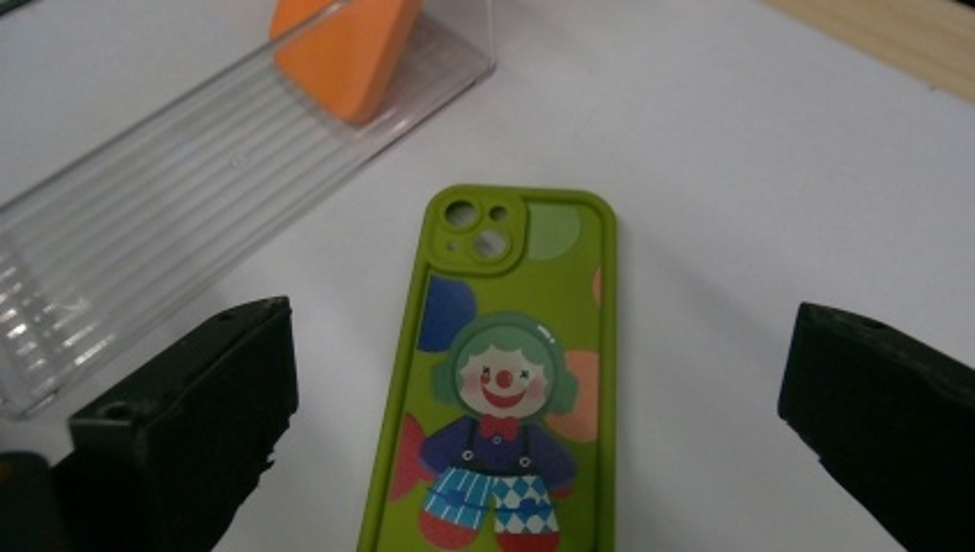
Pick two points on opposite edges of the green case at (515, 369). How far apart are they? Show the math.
Actual size: about 7.3 cm
Opposite edges: (395, 367), (611, 372)
Size in pixels = sqrt((611 - 395)^2 + (372 - 367)^2) = 216 px
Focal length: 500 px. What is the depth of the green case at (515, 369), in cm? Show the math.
Depth = focal length * actual size / size in pixels = 500 * 7.3 / 216 = 16.9 cm
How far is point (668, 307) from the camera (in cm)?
18.6
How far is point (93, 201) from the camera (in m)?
0.23
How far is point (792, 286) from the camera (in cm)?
18.5
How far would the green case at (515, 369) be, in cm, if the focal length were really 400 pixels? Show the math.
Depth = focal length * actual size / size in pixels = 400 * 7.3 / 216 = 13.5 cm
